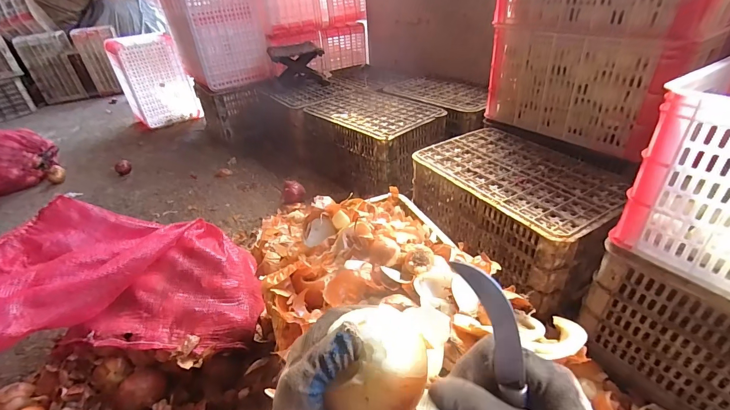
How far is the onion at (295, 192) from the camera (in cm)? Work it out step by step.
Edge pixels: (291, 180), (291, 204)
True span ≈ 9.8 cm
Apparent span = 204 - 180 = 24 px
Focal length ≈ 350 px
Distance = focal length · true span / apparent span = 350 · 9.8 / 24 = 142.9 cm
